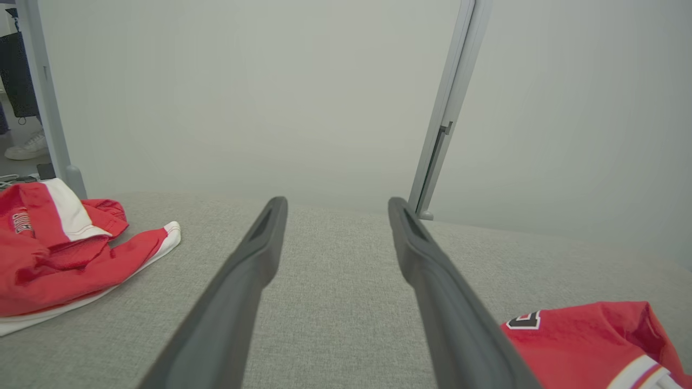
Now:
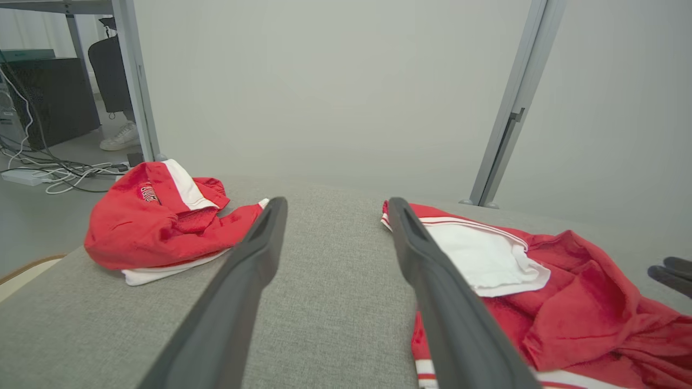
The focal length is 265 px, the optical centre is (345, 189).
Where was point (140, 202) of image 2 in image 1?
[5, 234]
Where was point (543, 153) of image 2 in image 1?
[470, 165]
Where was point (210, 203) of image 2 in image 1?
[98, 231]
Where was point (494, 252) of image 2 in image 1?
hidden
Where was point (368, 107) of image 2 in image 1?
[304, 119]
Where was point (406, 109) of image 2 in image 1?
[343, 121]
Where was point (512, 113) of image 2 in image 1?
[442, 126]
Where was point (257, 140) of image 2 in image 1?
[184, 151]
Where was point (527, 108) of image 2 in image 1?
[455, 121]
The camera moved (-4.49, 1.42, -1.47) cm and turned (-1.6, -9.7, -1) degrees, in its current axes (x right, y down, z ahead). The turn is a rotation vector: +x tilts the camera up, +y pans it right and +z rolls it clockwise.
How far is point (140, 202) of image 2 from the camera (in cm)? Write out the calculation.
In image 1: (5, 234)
Lens distortion: too large to triangulate
Estimated depth ≈ 28.4 cm
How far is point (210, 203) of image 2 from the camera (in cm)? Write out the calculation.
In image 1: (98, 231)
Lens distortion: too large to triangulate
Estimated depth ≈ 32.5 cm
